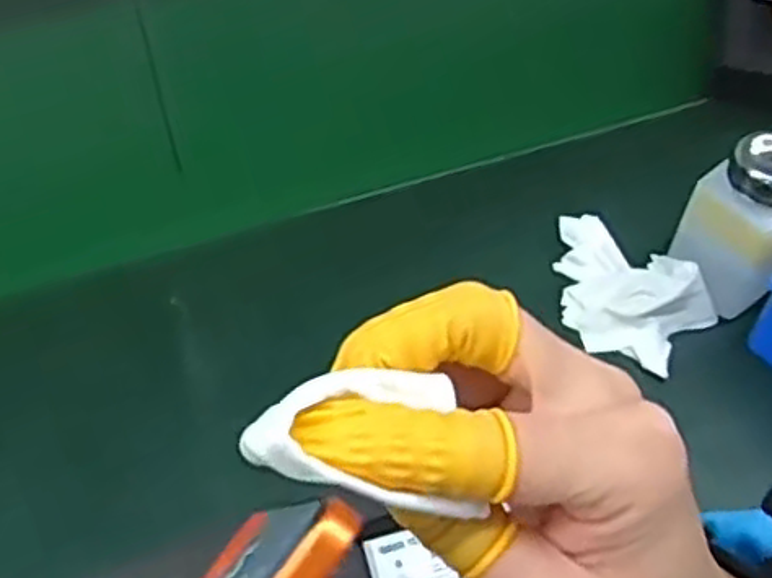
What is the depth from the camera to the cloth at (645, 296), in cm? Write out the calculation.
Opposite edges: (560, 241), (717, 316)
Actual size across the view ≈ 9.9 cm
Size in the image = √((717 − 560)² + (316 − 241)²) = 174 px
Focal length ≈ 930 px
Distance from the camera = focal length × actual size ÷ size in the image = 930 × 9.9 ÷ 174 = 52.9 cm
